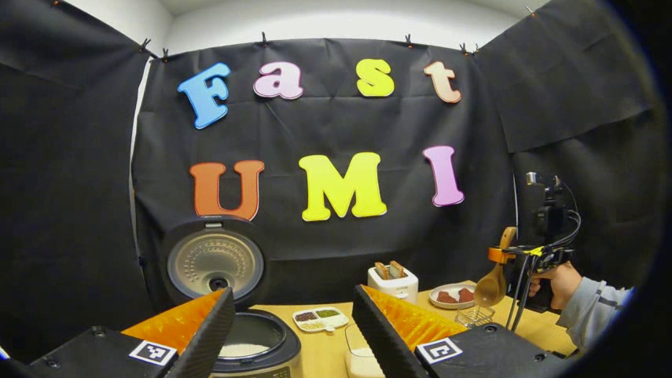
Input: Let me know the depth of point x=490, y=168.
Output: about 95.8 cm
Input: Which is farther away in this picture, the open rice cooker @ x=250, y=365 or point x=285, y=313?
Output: point x=285, y=313
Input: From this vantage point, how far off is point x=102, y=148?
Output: about 62.4 cm
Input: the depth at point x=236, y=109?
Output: about 92.8 cm
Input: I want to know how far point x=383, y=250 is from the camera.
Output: about 89.1 cm
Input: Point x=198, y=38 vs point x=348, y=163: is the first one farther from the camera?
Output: yes
